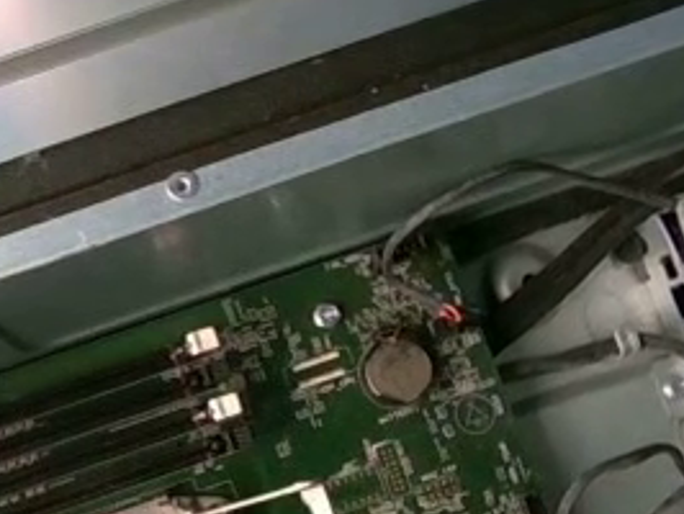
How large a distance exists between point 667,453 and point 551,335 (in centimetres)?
5.2

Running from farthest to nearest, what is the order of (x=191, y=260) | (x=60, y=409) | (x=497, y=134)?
1. (x=60, y=409)
2. (x=191, y=260)
3. (x=497, y=134)

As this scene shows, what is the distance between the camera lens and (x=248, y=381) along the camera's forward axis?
0.314 m

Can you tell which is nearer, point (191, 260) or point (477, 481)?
point (191, 260)

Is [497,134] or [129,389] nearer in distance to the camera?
[497,134]

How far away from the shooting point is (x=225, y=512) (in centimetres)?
30.3

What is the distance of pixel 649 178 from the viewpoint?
1.076ft

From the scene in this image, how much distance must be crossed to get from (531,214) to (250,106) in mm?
191

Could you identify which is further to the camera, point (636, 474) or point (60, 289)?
point (636, 474)

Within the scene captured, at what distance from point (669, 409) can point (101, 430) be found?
182 millimetres

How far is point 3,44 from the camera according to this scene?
327 mm

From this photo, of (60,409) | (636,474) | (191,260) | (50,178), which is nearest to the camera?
(50,178)

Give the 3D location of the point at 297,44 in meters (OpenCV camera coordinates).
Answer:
(-0.015, -0.067, 0.336)

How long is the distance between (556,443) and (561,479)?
12 millimetres

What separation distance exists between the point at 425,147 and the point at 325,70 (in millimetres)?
34

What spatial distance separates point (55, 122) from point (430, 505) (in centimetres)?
16.9

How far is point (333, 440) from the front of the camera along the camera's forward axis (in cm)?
31.4

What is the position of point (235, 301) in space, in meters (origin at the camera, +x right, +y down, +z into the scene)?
(-0.034, 0.014, 0.318)

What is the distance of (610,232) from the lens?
343 mm

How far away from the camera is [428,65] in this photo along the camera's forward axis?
182 millimetres

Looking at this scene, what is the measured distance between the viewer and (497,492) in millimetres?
318

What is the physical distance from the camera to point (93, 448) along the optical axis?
0.302 metres

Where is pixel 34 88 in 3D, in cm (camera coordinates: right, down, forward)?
(-9.9, -5.5, 32.6)
